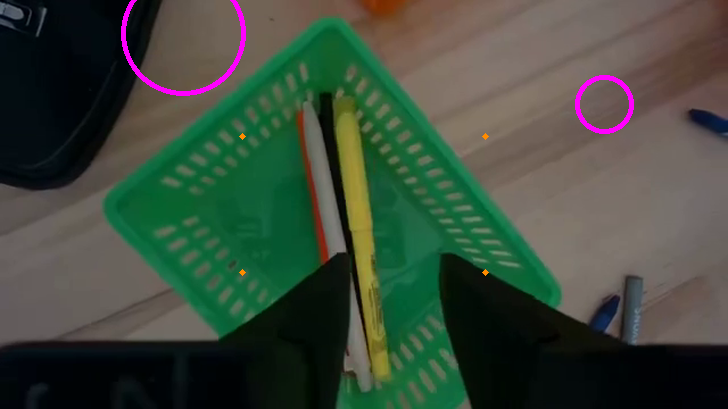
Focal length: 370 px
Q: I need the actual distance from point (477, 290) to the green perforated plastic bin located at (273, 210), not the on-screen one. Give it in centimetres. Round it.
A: I get 13 centimetres.
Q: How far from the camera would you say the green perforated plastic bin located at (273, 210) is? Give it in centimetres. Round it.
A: Maybe 19 centimetres.
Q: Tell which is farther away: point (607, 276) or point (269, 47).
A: Probably point (607, 276).
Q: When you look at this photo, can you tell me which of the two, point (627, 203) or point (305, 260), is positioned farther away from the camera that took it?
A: Probably point (627, 203).
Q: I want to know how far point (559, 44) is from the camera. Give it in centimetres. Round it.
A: That's 22 centimetres.
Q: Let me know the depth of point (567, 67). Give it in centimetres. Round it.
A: Somewhere near 22 centimetres.
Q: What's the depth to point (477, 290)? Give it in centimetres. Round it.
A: Its depth is about 8 centimetres.
